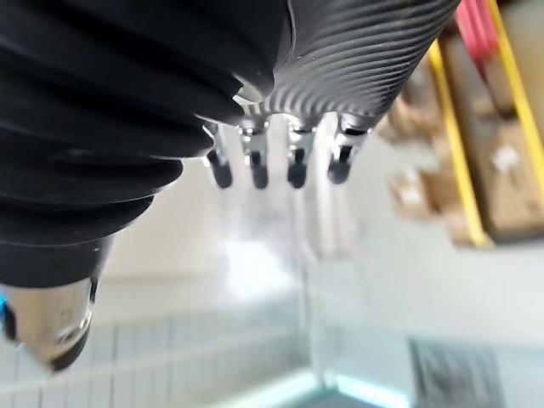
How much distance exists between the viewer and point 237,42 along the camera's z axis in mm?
51

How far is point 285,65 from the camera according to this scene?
73mm

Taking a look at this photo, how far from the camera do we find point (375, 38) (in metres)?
0.068

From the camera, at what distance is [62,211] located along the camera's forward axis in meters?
0.063

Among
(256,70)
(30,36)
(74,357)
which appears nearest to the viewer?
(30,36)

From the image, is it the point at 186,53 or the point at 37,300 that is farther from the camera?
the point at 37,300

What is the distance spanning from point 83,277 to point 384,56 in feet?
0.403

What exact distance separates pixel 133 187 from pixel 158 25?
38 millimetres

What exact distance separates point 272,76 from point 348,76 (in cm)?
3.2

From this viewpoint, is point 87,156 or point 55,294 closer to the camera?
point 87,156

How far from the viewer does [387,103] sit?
100 millimetres

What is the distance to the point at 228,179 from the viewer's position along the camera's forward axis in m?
0.228

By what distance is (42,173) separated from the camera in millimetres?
52

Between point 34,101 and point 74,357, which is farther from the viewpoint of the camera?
point 74,357

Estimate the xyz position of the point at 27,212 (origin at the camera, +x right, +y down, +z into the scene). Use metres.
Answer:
(-0.055, 0.000, 0.060)

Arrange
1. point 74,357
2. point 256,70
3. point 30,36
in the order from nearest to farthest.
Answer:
point 30,36 → point 256,70 → point 74,357

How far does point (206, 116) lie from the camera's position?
0.204 ft

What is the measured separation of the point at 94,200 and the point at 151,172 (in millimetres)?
15

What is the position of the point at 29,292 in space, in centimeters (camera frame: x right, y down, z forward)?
(-8.5, 2.8, 9.2)

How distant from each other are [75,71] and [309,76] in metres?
0.063

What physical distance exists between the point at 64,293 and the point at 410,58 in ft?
0.467

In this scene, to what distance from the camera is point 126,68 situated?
0.046 metres

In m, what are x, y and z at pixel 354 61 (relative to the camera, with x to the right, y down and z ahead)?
(0.027, -0.045, 0.076)
